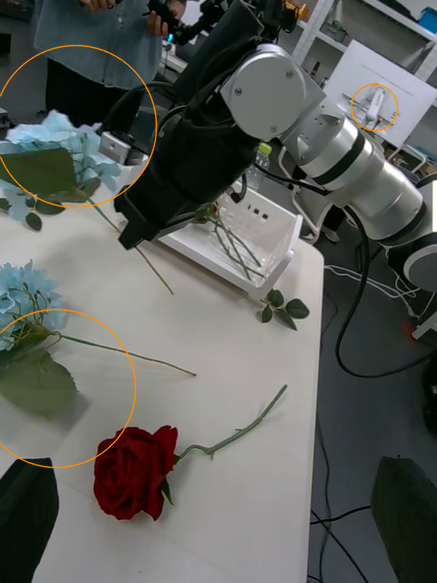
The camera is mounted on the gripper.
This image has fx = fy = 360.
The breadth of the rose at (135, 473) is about 73mm.
